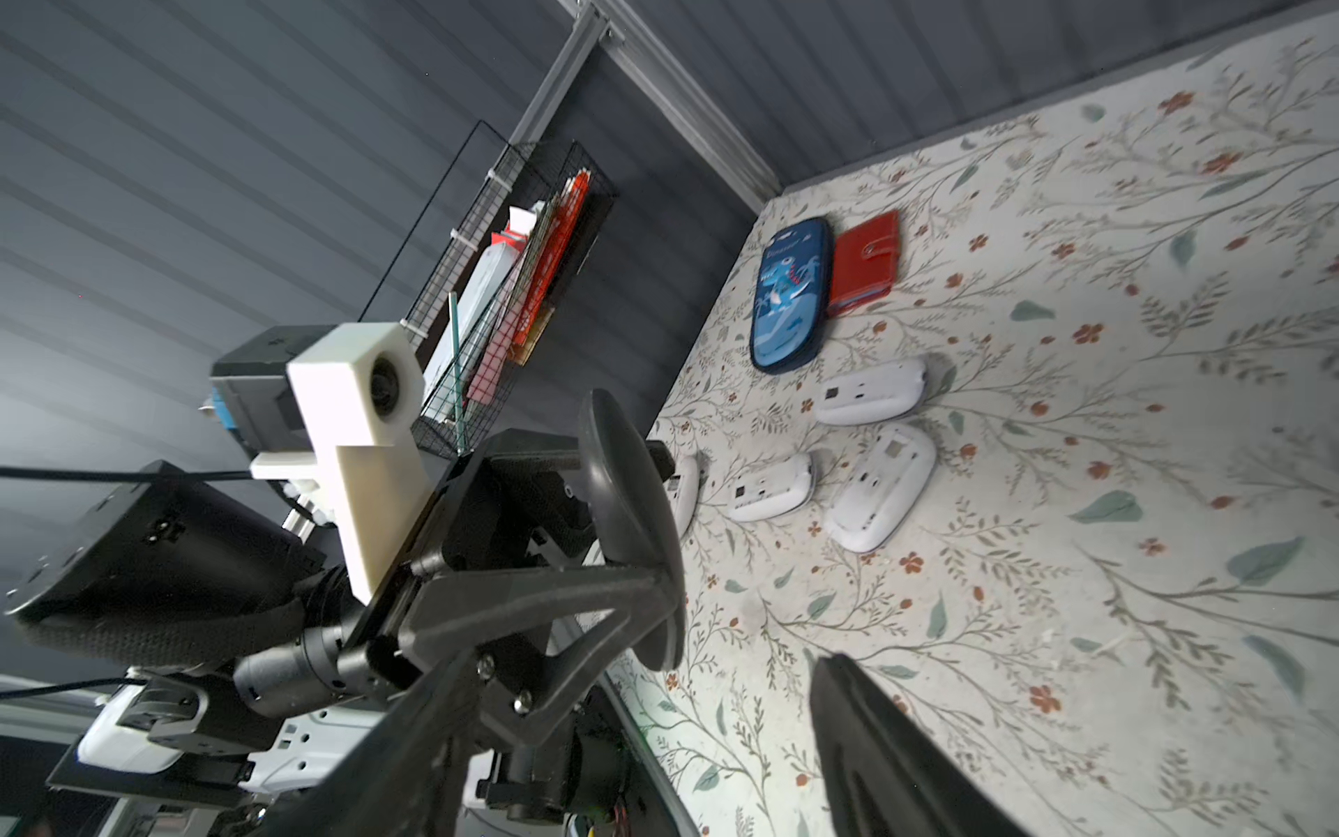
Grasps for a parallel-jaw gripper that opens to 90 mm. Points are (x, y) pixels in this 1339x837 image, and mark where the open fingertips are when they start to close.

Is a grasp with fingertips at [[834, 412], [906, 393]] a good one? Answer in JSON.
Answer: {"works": false, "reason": "too_narrow"}

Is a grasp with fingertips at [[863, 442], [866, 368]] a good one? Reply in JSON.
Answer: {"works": true}

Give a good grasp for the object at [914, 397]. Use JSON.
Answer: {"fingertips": [[833, 444], [856, 368]]}

